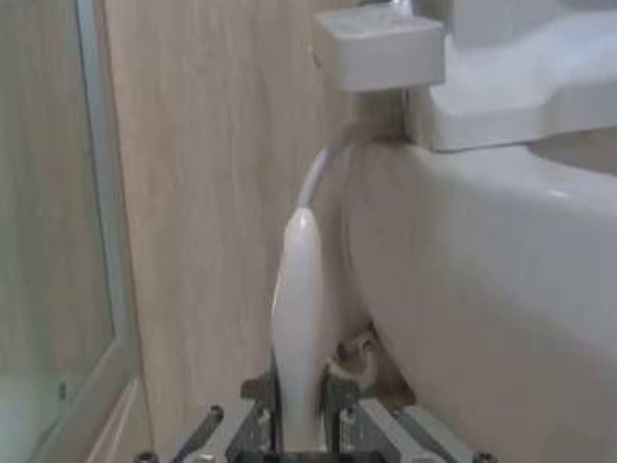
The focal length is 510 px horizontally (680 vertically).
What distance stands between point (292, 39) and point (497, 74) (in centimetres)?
38.2

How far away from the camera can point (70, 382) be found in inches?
27.10

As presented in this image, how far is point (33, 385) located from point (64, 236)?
0.526ft

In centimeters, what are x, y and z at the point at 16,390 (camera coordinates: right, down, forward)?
(-35.1, 14.3, 58.1)

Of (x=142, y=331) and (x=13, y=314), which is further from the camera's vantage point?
(x=142, y=331)

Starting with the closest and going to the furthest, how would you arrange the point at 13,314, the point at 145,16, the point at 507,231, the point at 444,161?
1. the point at 507,231
2. the point at 444,161
3. the point at 13,314
4. the point at 145,16

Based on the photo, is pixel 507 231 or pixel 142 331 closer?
pixel 507 231

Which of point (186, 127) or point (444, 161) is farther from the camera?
point (186, 127)

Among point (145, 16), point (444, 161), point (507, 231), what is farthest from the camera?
point (145, 16)

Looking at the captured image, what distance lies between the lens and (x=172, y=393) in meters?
0.761

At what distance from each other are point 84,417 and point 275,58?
18.68 inches

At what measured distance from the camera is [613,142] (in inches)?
16.47

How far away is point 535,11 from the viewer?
17.68 inches

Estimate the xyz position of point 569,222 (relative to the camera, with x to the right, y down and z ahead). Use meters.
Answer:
(0.124, -0.003, 0.248)

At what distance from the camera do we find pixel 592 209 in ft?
0.783

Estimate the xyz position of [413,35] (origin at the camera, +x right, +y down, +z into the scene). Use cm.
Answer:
(5.6, -8.0, 27.6)

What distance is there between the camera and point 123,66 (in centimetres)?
73.5

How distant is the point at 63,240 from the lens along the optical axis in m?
0.690

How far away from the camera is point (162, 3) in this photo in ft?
2.395

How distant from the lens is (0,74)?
1.832ft

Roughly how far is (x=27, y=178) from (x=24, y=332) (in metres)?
0.146

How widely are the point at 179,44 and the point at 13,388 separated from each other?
413 millimetres

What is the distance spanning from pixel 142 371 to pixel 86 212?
0.200m
